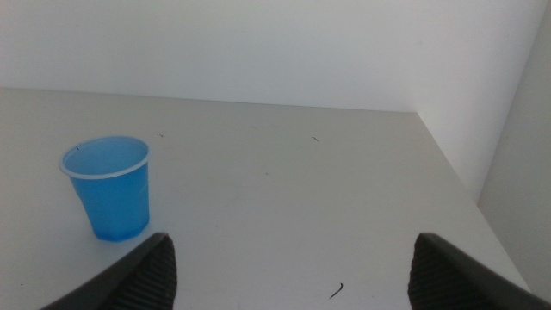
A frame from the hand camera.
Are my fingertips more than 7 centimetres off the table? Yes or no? Yes
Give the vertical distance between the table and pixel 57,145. 0 centimetres
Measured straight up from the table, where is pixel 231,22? 13 centimetres
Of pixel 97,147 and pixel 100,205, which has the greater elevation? Pixel 97,147
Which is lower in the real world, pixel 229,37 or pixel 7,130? Pixel 7,130
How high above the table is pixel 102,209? 4 centimetres
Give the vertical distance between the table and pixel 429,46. 11 centimetres
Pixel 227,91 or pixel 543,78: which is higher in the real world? Pixel 543,78
